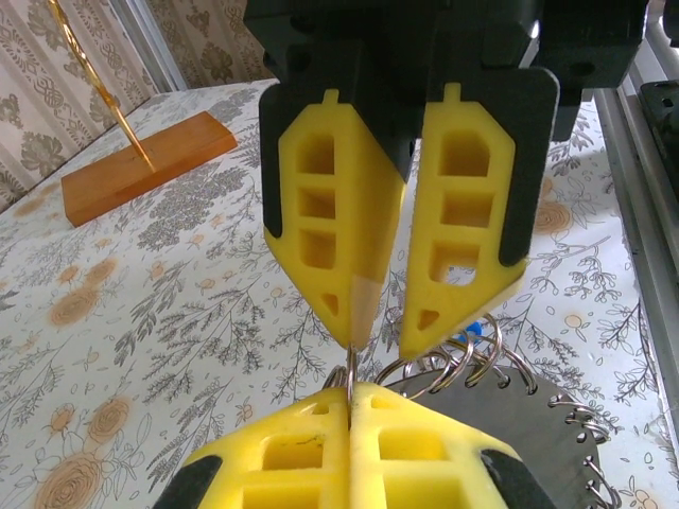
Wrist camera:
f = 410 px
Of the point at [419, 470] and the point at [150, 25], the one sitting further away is the point at [150, 25].
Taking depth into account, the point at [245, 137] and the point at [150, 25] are 387 mm apart.
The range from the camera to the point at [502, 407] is 207 mm.
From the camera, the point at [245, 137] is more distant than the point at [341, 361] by 276 mm.
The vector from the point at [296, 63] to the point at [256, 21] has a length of 14 mm.
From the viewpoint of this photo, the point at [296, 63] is 106 mm away.
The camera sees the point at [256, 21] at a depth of 105 mm.
